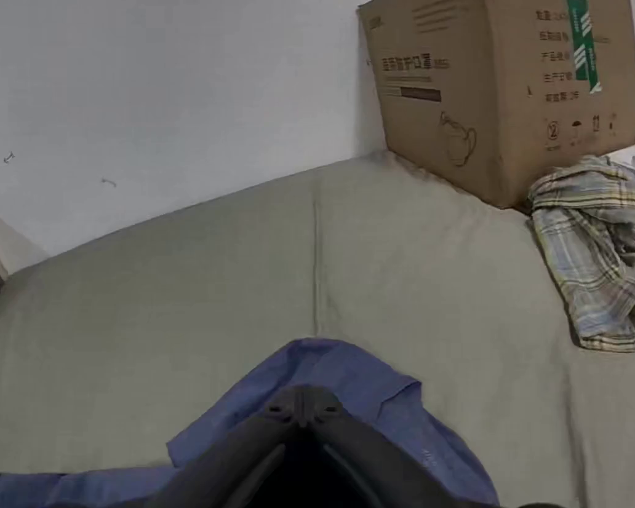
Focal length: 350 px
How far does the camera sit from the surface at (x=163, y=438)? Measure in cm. Its depth is about 33.6 cm.
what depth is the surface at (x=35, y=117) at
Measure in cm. 81.8 cm, roughly.
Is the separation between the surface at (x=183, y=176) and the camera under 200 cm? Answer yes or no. yes
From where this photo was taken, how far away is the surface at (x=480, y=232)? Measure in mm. Around 572 mm.
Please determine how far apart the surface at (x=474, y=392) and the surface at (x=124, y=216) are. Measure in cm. Estimated: 111.1 cm.
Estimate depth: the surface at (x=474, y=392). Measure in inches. 12.6 in from the camera.
